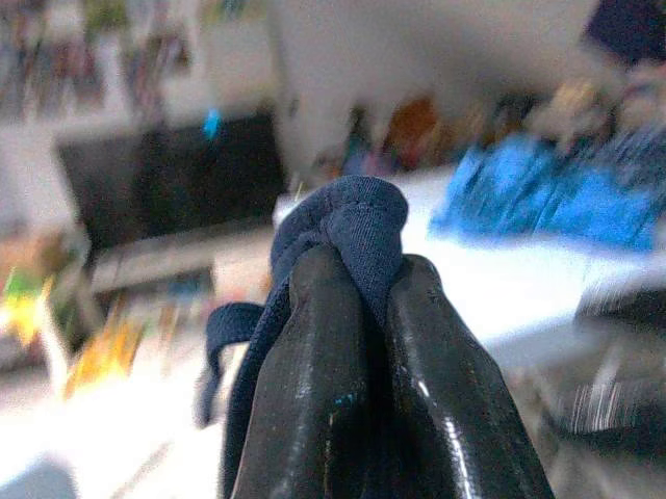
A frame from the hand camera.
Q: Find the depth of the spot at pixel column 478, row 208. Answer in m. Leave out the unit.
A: 0.622
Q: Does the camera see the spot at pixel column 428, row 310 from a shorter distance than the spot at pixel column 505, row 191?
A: yes
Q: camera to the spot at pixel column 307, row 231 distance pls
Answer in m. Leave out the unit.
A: 0.108
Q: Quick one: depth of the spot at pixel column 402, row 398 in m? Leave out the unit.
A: 0.061
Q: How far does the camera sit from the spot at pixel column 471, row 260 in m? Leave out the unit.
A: 0.585
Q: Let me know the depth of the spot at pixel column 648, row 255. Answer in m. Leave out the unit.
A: 0.462
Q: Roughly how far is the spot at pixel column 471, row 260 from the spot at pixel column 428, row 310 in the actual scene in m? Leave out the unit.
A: 0.543
